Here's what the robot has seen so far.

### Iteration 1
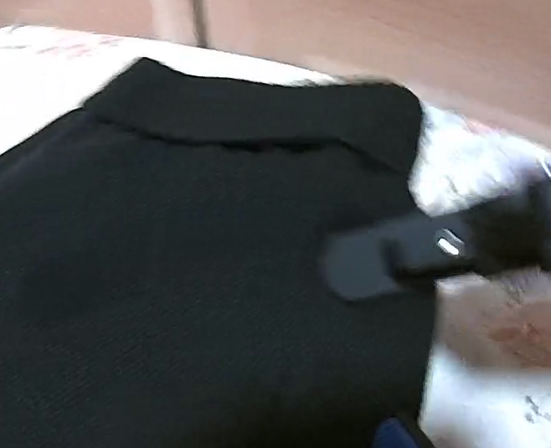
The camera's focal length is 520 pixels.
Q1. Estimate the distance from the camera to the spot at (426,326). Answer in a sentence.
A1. The spot at (426,326) appears at a camera distance of 180 millimeters.

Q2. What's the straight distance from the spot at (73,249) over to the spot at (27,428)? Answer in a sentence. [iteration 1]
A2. A string stretched from the spot at (73,249) to the spot at (27,428) would measure 80 millimeters.


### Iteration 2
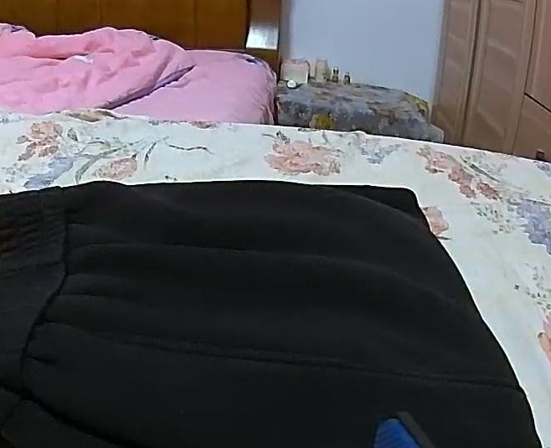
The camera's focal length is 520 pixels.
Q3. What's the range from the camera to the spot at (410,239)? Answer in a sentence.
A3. The camera sees the spot at (410,239) at a depth of 351 millimeters.

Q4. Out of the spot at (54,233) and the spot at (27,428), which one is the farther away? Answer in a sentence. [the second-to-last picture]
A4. Seen from the camera, of the spot at (54,233) and the spot at (27,428) the further one is the spot at (54,233).

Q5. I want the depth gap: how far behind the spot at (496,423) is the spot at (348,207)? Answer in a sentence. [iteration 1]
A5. From the camera, the spot at (348,207) is more distant than the spot at (496,423) by 62 millimeters.

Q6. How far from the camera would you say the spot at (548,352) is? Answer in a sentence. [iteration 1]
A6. From the look of it, the spot at (548,352) is 181 millimeters from the camera.

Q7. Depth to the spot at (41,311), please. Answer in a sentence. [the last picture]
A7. Relative to the camera, the spot at (41,311) sits at a depth of 230 millimeters.

